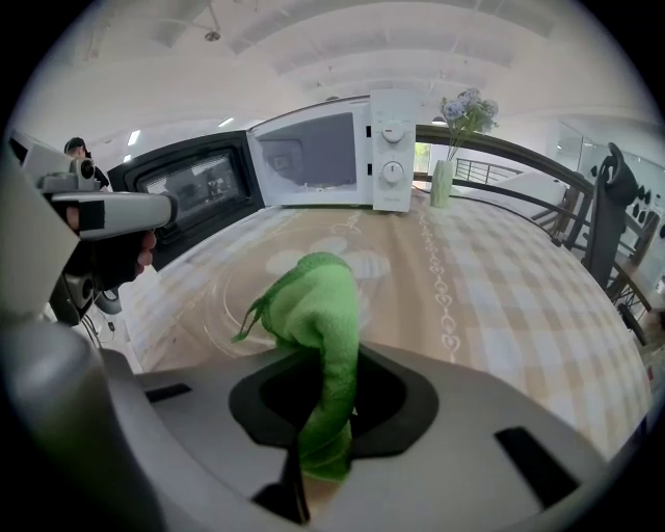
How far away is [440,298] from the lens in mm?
153

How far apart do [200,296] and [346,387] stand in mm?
237

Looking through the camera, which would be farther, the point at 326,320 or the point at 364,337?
the point at 364,337

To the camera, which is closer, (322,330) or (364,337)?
(322,330)

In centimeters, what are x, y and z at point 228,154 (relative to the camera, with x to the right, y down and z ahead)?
(-29.2, -29.5, 32.3)

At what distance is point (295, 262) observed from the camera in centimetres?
23.2

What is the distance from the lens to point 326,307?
0.313 feet

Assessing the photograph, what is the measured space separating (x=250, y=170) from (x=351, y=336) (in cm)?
50.5

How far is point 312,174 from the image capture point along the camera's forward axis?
0.589m

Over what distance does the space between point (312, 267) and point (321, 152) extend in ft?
1.927

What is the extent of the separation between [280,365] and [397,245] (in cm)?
23.2

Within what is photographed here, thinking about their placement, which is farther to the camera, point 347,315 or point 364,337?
point 364,337

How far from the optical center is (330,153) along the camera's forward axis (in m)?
0.505

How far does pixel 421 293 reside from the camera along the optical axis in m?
0.162

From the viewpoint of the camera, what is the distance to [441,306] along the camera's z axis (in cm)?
14.5

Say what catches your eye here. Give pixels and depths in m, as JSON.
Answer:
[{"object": "boxy white microwave", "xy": [348, 154], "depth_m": 0.481}, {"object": "fuzzy green cloth", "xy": [314, 311], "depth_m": 0.095}]

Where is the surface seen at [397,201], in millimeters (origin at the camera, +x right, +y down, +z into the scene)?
(131, -135, 313)

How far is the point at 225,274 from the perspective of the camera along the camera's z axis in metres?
0.225
